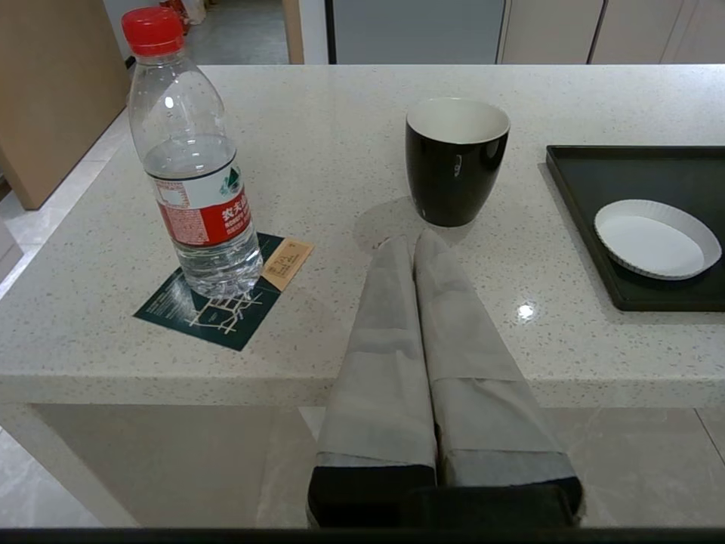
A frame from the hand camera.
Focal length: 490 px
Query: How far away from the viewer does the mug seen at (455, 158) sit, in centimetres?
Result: 40.6 centimeters
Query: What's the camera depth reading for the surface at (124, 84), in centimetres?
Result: 247.6 centimeters
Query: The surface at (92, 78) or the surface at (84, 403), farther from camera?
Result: The surface at (92, 78)
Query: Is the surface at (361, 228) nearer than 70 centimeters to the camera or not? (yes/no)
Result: Yes
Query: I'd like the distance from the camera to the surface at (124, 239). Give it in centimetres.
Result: 45.1 centimeters
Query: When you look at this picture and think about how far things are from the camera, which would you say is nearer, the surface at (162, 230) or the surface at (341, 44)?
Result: The surface at (162, 230)
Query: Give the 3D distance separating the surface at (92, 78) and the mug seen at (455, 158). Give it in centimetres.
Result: 228.5 centimeters
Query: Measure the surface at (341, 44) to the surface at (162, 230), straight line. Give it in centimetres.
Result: 153.8 centimeters
